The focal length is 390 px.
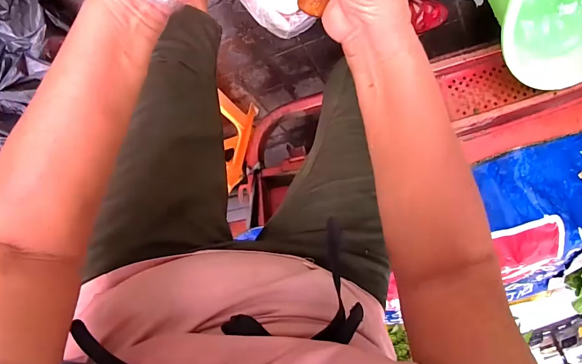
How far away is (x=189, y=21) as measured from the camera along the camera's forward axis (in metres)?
0.519

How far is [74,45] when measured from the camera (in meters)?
0.208

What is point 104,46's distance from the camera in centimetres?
21.4

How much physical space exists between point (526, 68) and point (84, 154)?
2.276 ft

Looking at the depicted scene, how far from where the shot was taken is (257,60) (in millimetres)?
966

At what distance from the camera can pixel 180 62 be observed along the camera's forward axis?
47.1cm

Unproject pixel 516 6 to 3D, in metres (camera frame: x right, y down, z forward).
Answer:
(0.371, -0.246, 0.487)

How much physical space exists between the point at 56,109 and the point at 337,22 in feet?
0.667

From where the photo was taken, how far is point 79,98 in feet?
0.681

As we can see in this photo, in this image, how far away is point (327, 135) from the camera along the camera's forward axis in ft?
1.855

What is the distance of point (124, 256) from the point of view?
364 millimetres

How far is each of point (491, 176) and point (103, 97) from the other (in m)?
0.740

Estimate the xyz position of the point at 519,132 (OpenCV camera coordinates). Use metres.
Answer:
(0.499, -0.080, 0.724)

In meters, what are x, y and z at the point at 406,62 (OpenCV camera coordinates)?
(0.082, -0.078, 0.250)

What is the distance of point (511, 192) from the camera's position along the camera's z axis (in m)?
0.676
